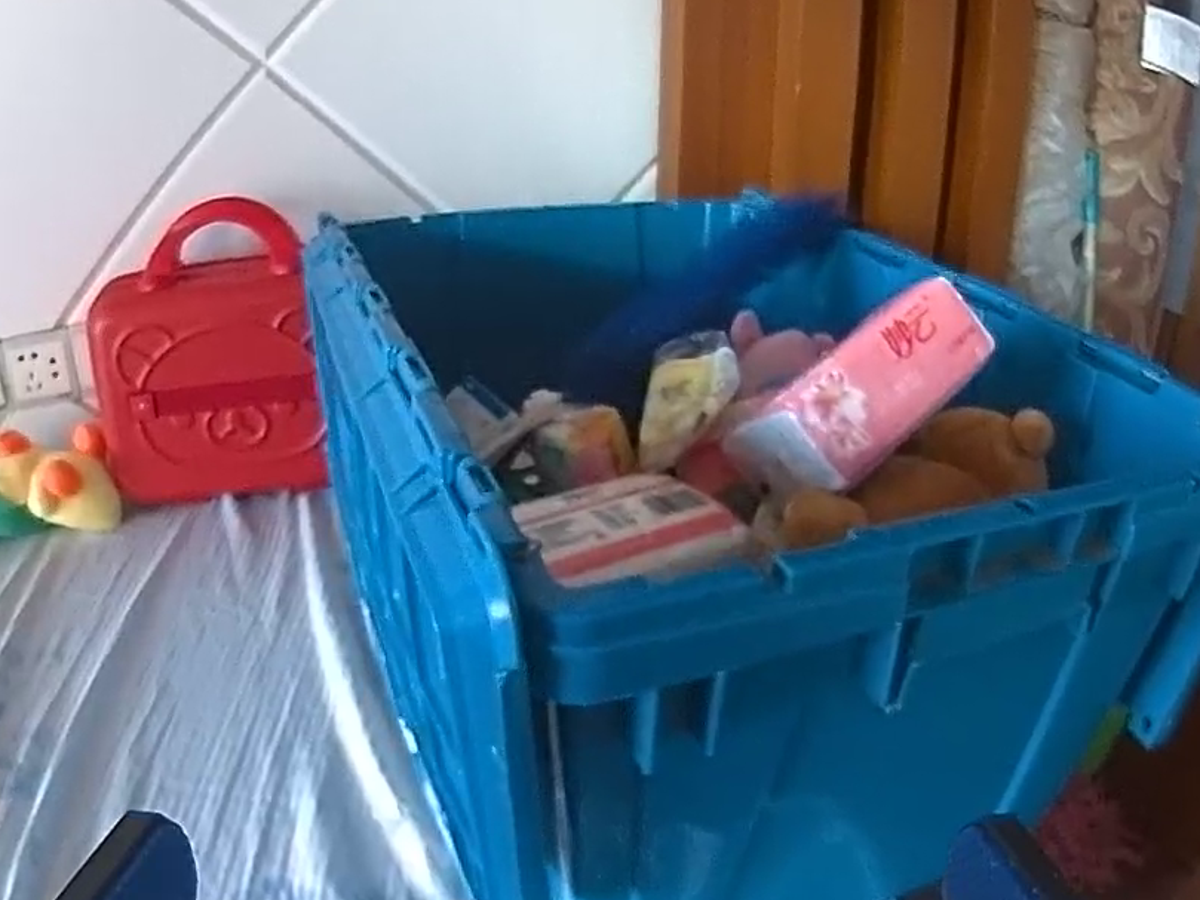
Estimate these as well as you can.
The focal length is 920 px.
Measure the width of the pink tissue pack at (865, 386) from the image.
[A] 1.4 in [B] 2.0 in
[B] 2.0 in

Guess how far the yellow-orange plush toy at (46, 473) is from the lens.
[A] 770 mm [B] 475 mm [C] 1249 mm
[A] 770 mm

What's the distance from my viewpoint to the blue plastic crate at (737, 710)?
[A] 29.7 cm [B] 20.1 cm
[A] 29.7 cm

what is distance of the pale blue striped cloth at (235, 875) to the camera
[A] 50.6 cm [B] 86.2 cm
[A] 50.6 cm

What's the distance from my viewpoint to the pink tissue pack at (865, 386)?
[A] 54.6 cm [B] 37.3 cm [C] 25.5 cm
[B] 37.3 cm

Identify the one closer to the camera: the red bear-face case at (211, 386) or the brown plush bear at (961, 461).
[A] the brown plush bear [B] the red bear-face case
[A] the brown plush bear

